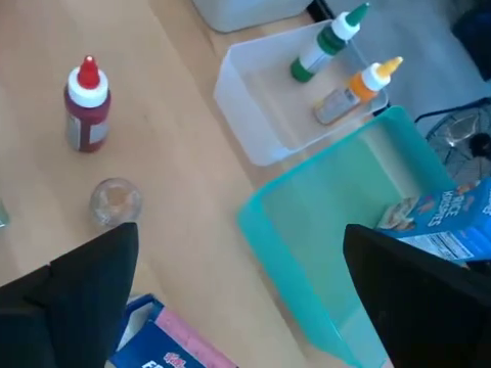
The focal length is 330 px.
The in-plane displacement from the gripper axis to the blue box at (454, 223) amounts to 222 millimeters right and 94 millimeters down.
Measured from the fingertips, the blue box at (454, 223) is 306 millimeters away.
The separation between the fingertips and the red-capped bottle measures 181 millimeters.
